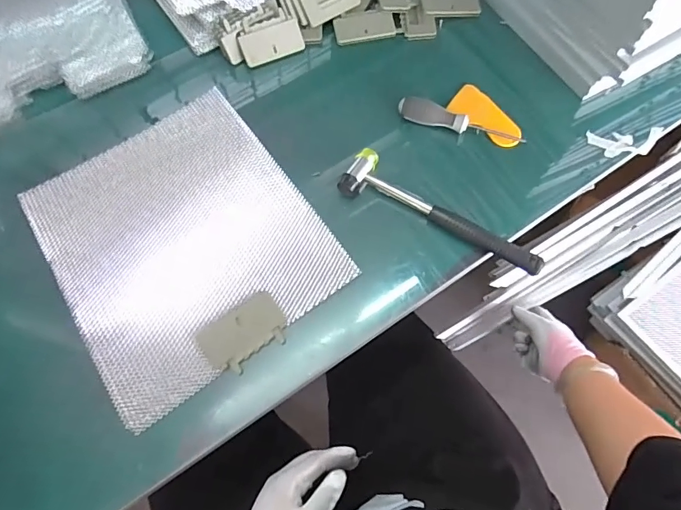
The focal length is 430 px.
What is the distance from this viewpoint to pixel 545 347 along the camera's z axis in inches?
23.06

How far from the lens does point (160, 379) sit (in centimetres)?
44.3

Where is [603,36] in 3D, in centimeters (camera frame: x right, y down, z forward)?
(30.6, -25.4, 48.2)

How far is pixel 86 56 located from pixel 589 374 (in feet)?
2.464

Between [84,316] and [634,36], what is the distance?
65.6 centimetres

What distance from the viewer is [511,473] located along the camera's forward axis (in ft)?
1.580

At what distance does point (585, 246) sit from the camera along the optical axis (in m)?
0.666

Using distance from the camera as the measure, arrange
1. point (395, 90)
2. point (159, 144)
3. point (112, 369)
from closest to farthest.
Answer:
1. point (112, 369)
2. point (159, 144)
3. point (395, 90)

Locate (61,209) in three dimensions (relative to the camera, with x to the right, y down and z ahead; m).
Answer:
(-0.328, -0.054, 0.520)

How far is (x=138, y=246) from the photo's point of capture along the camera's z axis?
1.648 feet

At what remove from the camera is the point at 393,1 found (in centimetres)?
61.1

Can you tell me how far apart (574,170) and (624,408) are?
0.360m

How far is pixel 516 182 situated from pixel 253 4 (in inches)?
19.48

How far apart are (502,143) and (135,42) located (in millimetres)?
506

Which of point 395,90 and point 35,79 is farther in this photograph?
point 395,90

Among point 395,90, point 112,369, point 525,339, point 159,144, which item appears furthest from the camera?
point 395,90

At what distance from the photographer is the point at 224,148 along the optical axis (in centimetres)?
54.7

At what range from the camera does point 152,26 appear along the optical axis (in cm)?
77.4

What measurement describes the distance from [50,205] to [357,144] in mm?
668

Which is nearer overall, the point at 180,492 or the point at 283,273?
the point at 283,273

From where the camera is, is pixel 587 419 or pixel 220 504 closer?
pixel 587 419

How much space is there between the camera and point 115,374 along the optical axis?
1.439ft

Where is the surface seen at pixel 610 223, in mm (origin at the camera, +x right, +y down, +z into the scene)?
(429, -51, 664)
